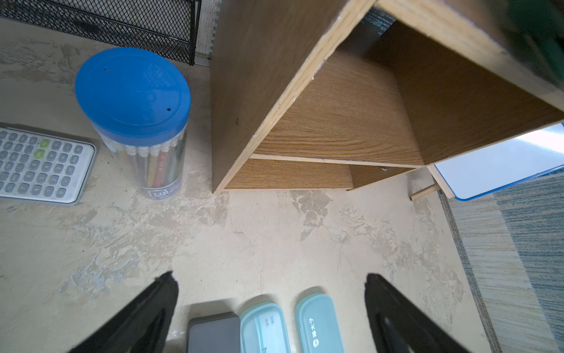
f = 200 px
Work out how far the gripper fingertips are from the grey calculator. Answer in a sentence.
The straight-line distance between the gripper tips and the grey calculator is 332 millimetres.
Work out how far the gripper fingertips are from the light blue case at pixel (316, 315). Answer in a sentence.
The straight-line distance between the gripper tips and the light blue case at pixel (316, 315) is 301 millimetres.
